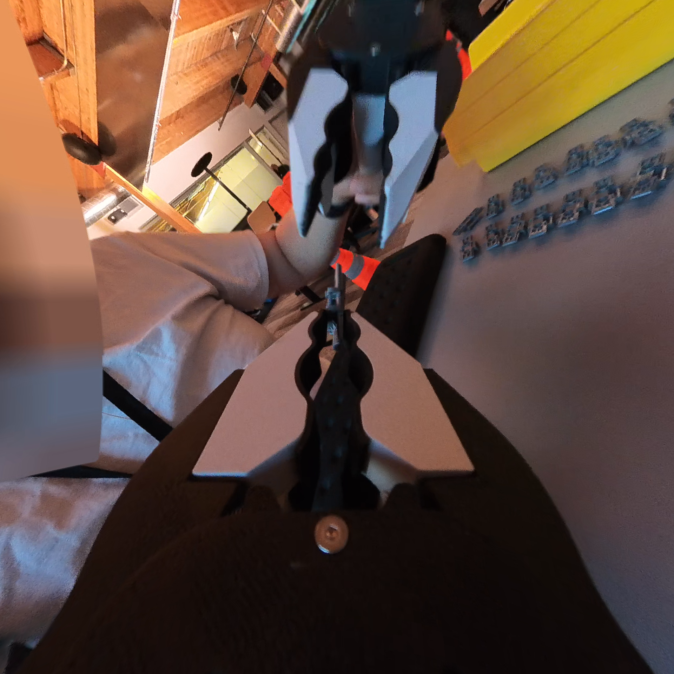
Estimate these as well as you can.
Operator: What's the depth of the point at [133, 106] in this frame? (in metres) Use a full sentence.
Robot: Measured from the camera, the point at [133, 106] is 3.322 m away.
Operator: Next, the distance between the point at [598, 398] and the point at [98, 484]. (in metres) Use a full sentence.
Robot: The distance separating the point at [598, 398] and the point at [98, 484] is roughly 0.360 m.
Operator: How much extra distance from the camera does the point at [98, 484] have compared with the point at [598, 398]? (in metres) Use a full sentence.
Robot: Behind the point at [598, 398], at a greater camera distance, sits the point at [98, 484], by 0.112 m.
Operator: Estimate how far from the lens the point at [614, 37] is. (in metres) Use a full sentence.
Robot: Along the camera's viewing axis, the point at [614, 37] is 0.234 m out.
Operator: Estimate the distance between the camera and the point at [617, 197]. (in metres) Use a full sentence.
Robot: The depth of the point at [617, 197] is 0.186 m.
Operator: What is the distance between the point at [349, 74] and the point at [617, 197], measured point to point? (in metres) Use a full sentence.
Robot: The 3D distance between the point at [349, 74] and the point at [617, 197] comes to 0.189 m.
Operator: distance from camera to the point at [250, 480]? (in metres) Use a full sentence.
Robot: Looking through the camera, the point at [250, 480] is about 0.063 m away.
